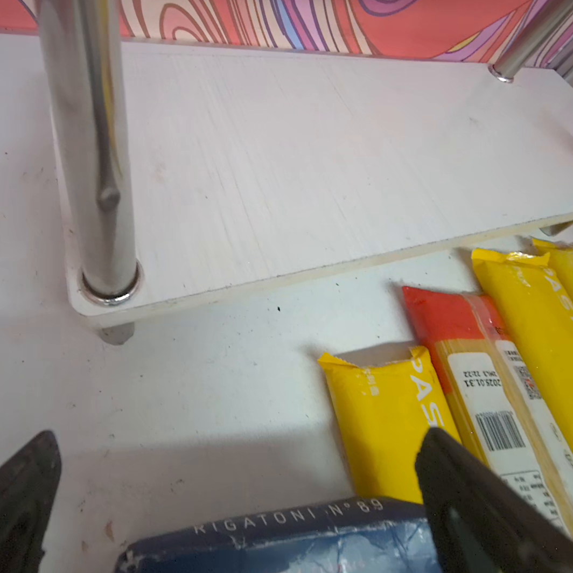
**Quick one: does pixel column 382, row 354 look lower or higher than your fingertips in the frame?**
higher

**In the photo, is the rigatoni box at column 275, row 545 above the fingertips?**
no

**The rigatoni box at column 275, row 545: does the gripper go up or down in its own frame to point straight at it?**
down

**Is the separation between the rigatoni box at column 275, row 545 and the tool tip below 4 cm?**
no

